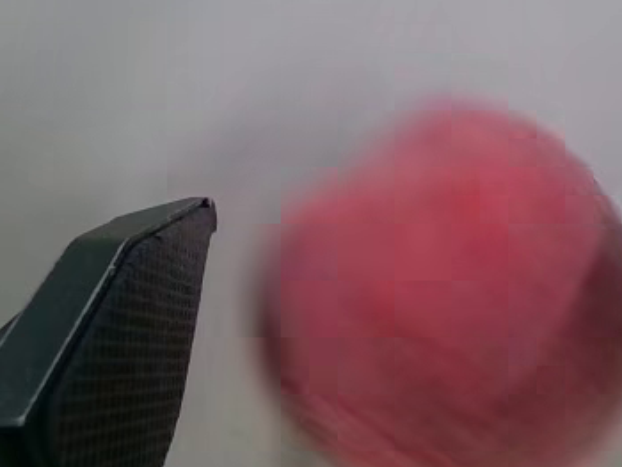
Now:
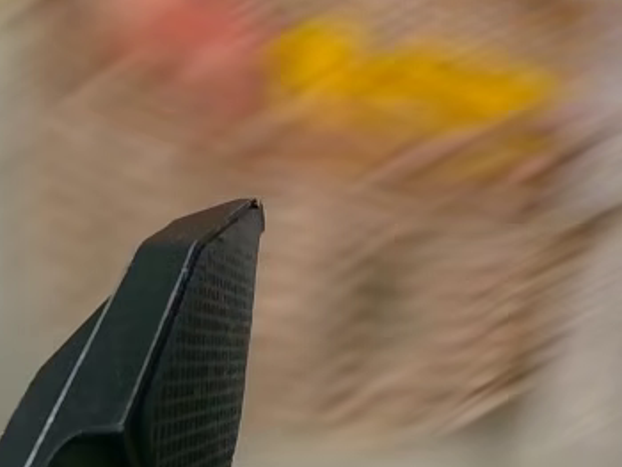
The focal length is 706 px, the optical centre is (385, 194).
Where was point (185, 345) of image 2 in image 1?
on the gripper
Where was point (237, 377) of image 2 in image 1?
on the gripper
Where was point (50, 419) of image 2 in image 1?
on the gripper
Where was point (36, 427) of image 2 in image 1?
on the gripper
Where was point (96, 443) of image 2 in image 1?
on the gripper
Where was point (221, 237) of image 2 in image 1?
on the gripper
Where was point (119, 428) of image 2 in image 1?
on the gripper
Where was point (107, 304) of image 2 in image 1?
on the gripper
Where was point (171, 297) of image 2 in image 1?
on the gripper
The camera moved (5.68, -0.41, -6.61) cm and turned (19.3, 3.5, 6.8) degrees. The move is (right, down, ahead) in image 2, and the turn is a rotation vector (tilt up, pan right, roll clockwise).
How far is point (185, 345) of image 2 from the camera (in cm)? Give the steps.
In image 1: it moves with the camera, so can't triangulate
Depth by eye ~ 6.9 cm
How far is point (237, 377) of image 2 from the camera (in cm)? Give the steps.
In image 1: it moves with the camera, so can't triangulate
Depth by eye ~ 8.8 cm
